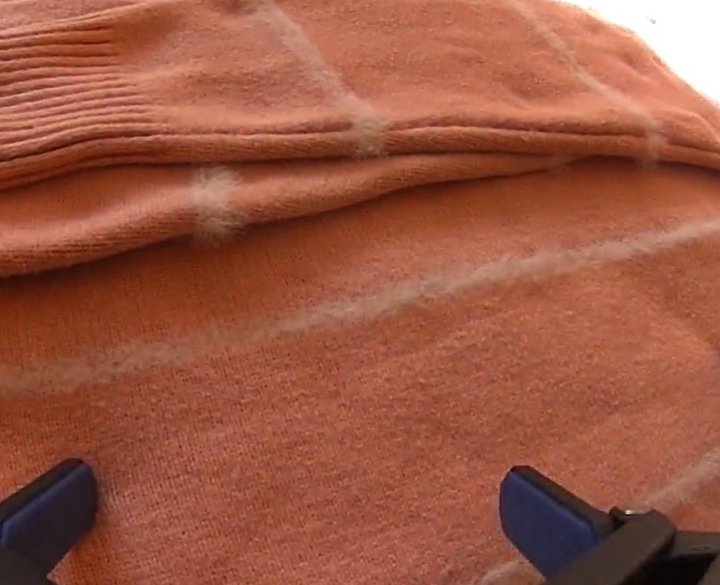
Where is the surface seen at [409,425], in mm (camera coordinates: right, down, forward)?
(14, 37, 169)

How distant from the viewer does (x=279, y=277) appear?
7.17 inches

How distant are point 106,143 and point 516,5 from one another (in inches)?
8.87

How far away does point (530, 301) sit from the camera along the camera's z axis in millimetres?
203

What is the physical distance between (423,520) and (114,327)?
0.322 ft

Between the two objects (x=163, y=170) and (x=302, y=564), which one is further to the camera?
(x=163, y=170)

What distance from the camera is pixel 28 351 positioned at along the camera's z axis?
0.481 ft

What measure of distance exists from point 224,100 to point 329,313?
8.6 centimetres

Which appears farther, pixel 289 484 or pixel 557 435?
pixel 557 435

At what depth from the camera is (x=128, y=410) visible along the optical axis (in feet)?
0.486

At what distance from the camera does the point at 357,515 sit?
0.497ft

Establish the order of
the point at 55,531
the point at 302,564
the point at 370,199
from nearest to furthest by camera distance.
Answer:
the point at 55,531, the point at 302,564, the point at 370,199

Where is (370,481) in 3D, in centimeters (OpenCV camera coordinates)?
(0.3, 4.9, 15.7)

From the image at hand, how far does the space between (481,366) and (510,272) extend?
3.8cm

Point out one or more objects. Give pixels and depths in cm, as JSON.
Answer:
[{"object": "sweater", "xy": [307, 279], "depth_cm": 18.4}, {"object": "ribbed cuff", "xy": [41, 105], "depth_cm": 17.5}]

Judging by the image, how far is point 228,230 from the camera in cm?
17.7

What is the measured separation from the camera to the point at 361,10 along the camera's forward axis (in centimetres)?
25.1

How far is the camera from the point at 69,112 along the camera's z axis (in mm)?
176
